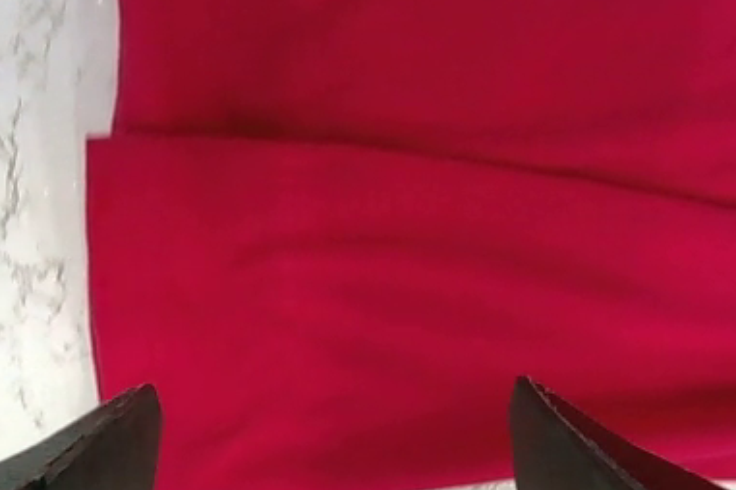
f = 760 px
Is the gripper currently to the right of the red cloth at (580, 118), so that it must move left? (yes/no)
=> No
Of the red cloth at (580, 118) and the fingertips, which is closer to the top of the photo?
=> The red cloth at (580, 118)
